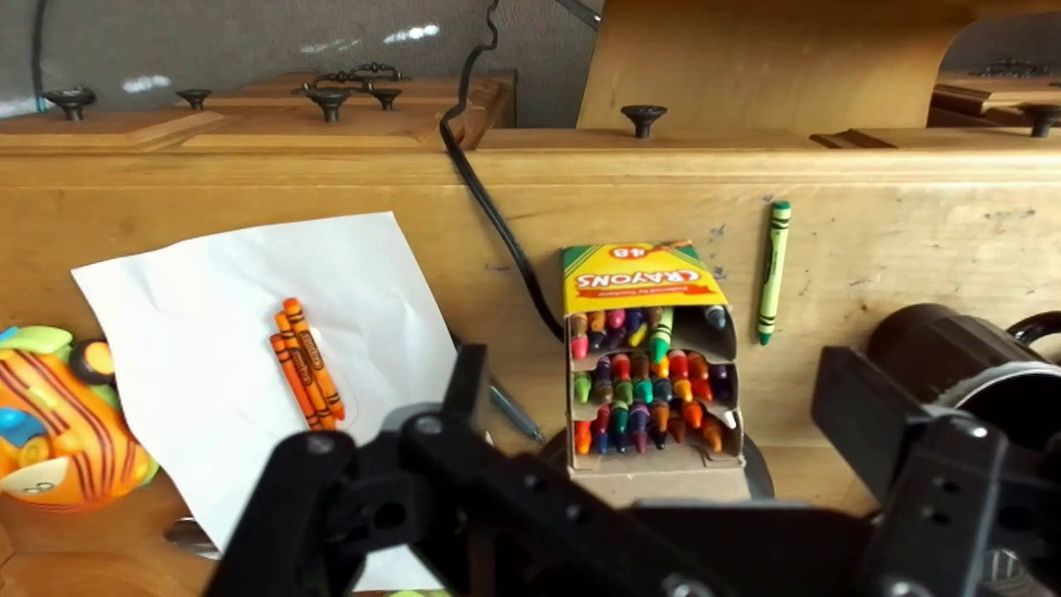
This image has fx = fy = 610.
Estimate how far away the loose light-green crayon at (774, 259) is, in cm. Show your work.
Physical size ≈ 8.9 cm
Opposite edges: (763, 345), (782, 200)
Size in pixels = √((782 − 763)² + (345 − 200)²) = 146 px
Distance = focal length × physical size / size in pixels = 610 × 8.9 / 146 = 37.2 cm
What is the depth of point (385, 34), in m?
1.00
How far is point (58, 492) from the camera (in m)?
0.36
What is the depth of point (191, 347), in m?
0.38
